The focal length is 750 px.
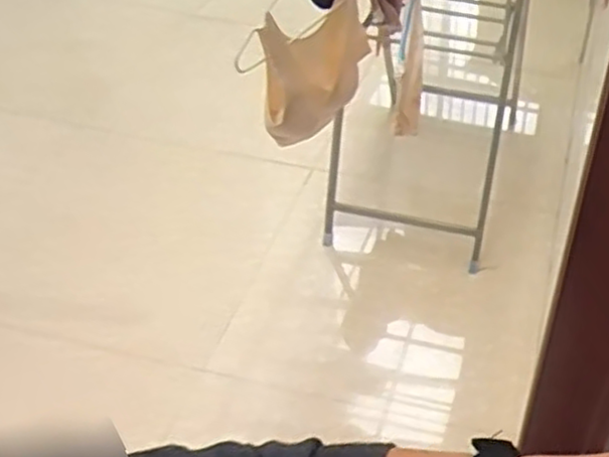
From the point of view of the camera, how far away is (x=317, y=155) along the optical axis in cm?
232.2

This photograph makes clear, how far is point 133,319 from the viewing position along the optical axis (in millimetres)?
2072

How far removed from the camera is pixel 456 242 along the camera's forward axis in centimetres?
203.2

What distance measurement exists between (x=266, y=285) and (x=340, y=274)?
0.21 m

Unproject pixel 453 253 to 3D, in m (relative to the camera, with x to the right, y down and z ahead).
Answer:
(0.411, 0.069, 2.031)

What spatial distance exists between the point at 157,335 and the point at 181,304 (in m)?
0.14

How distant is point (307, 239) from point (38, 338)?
28.47 inches

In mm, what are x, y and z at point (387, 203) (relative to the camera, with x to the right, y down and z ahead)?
(262, -78, 2358)

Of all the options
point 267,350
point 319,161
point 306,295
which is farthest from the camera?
point 319,161

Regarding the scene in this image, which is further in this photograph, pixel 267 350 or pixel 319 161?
pixel 319 161

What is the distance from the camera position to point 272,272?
2.11 metres

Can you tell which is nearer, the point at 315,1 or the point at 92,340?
the point at 315,1

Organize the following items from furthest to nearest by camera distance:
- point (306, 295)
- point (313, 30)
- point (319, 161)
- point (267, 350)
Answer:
point (319, 161) > point (306, 295) > point (267, 350) > point (313, 30)

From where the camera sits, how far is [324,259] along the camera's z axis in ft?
6.88

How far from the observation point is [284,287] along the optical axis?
2.12 metres

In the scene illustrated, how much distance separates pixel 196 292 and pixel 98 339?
0.27 m

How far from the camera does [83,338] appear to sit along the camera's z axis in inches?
78.74

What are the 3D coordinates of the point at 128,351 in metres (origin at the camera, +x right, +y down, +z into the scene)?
(-0.428, 0.307, 1.969)

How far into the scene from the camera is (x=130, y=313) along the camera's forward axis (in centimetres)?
210.2

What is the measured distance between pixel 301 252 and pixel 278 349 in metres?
0.32

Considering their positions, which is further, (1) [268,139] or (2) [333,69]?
(1) [268,139]

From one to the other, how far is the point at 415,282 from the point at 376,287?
111mm

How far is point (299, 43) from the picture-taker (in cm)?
131.9
